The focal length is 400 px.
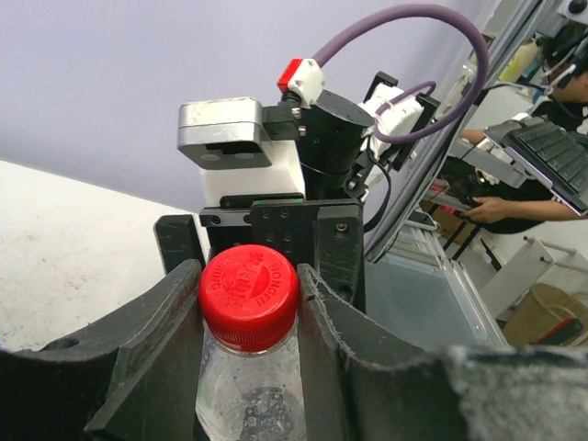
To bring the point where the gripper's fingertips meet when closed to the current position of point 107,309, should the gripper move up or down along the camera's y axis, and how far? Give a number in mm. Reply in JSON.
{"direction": "down", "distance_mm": 113}

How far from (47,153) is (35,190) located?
12.1 cm

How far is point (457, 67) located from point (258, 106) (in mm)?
658

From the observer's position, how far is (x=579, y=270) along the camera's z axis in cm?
214.9

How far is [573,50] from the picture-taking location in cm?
62.4

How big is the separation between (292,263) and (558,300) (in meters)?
2.382

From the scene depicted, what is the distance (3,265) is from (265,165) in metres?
0.543

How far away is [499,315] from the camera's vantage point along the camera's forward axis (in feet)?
7.578

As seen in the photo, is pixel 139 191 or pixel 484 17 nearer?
pixel 484 17

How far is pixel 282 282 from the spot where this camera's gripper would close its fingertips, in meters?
0.031

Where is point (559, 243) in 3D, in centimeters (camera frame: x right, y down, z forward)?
(151.7, 13.0, 238.4)

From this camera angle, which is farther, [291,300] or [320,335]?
[291,300]

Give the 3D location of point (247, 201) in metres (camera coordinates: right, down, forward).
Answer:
(-0.028, -0.011, 0.233)

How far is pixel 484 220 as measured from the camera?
149.2cm

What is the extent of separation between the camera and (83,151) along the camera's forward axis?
0.778 metres

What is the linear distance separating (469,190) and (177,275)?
1502 millimetres

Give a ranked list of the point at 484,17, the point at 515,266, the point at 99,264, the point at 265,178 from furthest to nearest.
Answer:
the point at 515,266
the point at 484,17
the point at 99,264
the point at 265,178

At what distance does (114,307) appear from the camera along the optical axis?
57.4 cm

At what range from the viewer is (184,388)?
0.107m

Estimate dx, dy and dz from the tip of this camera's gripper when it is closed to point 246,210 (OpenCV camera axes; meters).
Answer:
(-0.011, -0.024, 0.081)

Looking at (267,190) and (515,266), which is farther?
(515,266)

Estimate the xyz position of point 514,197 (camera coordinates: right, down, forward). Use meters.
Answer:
(0.788, -0.083, 1.485)

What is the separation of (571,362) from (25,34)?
33.54 inches

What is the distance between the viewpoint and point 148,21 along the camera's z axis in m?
0.651

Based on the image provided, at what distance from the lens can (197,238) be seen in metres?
0.224

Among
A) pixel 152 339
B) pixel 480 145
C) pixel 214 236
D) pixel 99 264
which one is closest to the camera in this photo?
pixel 152 339

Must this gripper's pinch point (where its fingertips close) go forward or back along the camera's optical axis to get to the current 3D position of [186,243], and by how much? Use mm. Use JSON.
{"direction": "forward", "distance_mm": 68}
